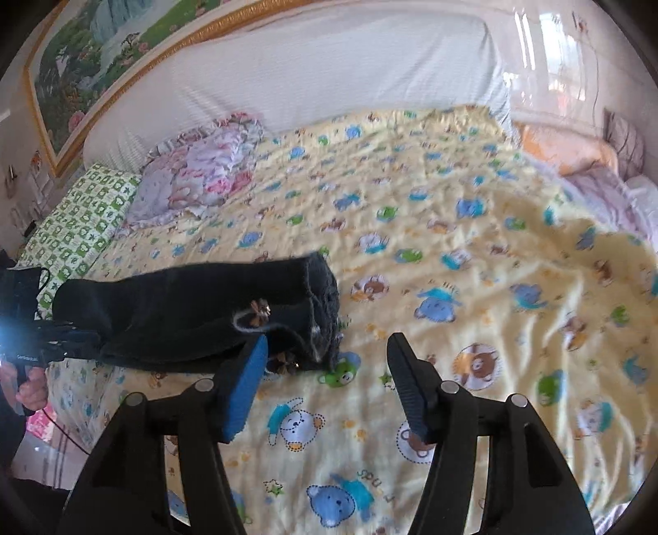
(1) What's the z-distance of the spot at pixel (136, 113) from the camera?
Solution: 0.499 m
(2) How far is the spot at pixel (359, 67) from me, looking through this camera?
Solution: 0.452 m
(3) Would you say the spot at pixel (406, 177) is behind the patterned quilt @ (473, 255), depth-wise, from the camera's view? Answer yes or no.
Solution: yes
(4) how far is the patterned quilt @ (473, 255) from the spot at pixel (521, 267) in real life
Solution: 0.047 m
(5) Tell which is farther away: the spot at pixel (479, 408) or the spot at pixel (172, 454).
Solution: the spot at pixel (172, 454)
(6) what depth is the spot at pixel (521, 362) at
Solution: 0.114 m
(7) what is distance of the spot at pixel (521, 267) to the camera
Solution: 0.167 m
